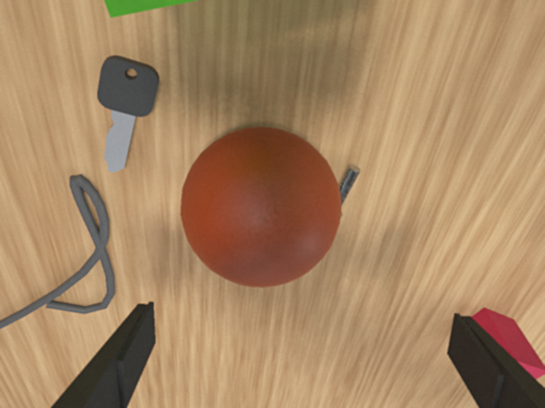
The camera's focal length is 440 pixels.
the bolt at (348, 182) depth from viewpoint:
18.3 centimeters
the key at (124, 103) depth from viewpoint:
15.2 centimeters
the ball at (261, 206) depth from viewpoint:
12.8 centimeters
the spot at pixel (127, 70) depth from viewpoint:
14.8 centimeters
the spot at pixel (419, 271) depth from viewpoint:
23.7 centimeters
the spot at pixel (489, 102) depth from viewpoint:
17.5 centimeters
